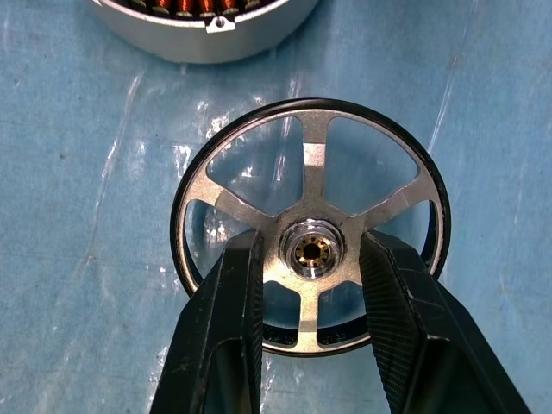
Prompt: Between the spoked rotor located at (311, 155) and the spot at pixel (40, 196), which is at greater depth?
Response: the spot at pixel (40, 196)

Prompt: Please report the distance between the lens and the spot at pixel (532, 295). Give it in centimeters.
Response: 13.4 cm

Prompt: Quick check: how far is the spot at pixel (532, 295) from the spoked rotor located at (311, 155) (centimeters)?
Response: 11.3 cm

Prompt: Please tell me the depth of the spot at pixel (66, 325) as seen from the camera. Give it in centimeters.
Response: 12.0 cm

Prompt: Taking the spot at pixel (403, 314) as the closer one, how much farther is the spot at pixel (151, 341) (centimeters)?
Response: 5.7 cm

